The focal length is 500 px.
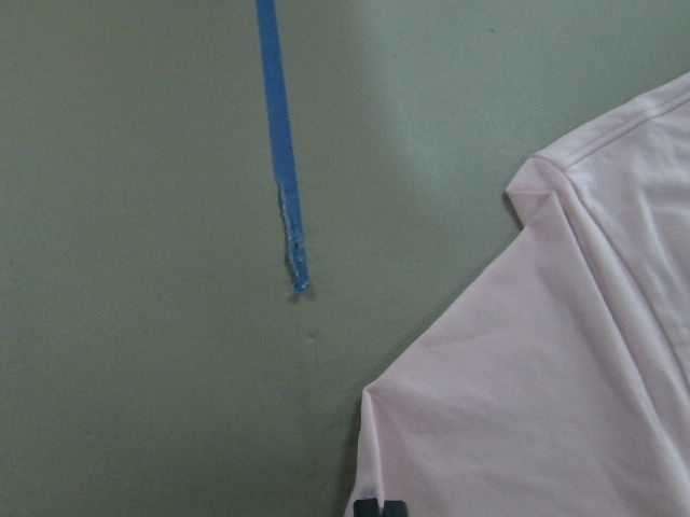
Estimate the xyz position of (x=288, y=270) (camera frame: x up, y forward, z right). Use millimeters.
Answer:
(-4, 211, -24)

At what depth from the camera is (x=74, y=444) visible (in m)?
0.179

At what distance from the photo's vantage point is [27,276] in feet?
0.666

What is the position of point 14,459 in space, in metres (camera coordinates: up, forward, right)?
(-0.070, 0.176, -0.117)

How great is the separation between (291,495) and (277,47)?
211 mm

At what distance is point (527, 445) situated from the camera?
18.8 cm

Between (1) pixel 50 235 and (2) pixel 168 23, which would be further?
(2) pixel 168 23

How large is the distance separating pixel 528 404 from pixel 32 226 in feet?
0.708

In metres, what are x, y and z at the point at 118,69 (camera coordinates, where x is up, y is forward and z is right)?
(0.095, 0.248, -0.113)

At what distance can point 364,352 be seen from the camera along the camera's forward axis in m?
0.199

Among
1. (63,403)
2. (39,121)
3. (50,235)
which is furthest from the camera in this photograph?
(39,121)

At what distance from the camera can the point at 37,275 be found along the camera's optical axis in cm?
20.3

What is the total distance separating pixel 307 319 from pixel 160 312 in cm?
5.9

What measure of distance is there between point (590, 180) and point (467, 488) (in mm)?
150

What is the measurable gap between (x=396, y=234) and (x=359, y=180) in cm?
3.2

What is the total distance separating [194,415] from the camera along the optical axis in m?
0.186

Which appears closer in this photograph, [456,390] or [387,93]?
[456,390]

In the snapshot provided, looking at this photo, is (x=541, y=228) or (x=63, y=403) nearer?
(x=63, y=403)

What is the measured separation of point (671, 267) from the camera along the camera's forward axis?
0.726 ft

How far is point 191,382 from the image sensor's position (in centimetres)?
19.0

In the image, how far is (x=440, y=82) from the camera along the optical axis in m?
0.258

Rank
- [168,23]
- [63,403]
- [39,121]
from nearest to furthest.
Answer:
1. [63,403]
2. [39,121]
3. [168,23]

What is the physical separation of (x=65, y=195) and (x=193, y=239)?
6.1 cm
